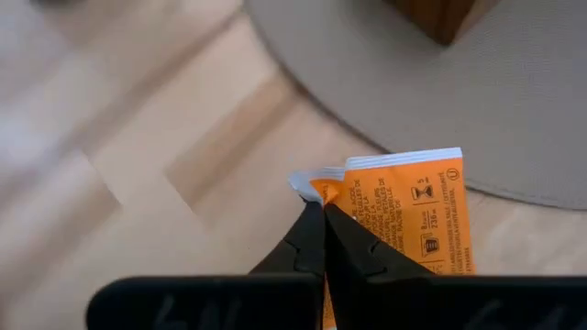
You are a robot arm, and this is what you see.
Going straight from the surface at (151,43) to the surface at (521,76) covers 8.5 inches.
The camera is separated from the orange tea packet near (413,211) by 4.5 inches.
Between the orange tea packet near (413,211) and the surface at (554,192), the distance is 3.0 inches.
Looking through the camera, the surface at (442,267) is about 4.6 inches away.
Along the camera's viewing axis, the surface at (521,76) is 6.0 inches out.
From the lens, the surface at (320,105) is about 6.4 inches away.
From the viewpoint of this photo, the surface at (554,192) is 5.3 inches away.
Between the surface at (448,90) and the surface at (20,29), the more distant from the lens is the surface at (20,29).
